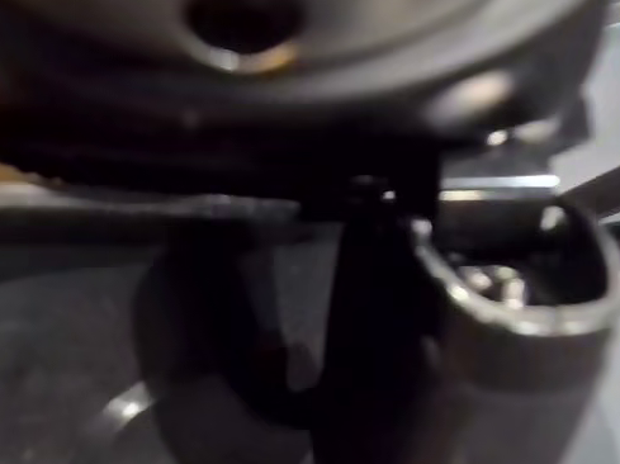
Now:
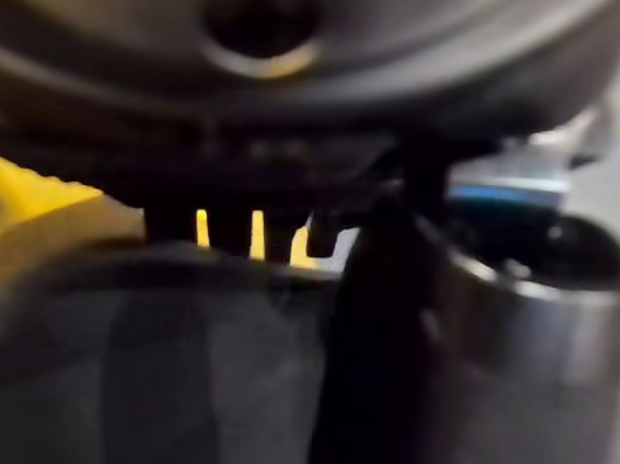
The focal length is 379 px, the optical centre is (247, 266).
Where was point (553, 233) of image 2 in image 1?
on the gripper
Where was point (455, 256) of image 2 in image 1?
on the gripper
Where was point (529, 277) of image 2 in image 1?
on the gripper
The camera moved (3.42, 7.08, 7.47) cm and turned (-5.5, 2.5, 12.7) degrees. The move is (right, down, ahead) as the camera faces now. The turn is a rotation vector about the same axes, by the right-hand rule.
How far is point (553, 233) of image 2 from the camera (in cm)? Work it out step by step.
In image 1: it moves with the camera, so can't triangulate
Depth by eye: about 4.4 cm
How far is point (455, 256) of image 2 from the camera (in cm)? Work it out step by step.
In image 1: it moves with the camera, so can't triangulate
Depth by eye: about 4.2 cm
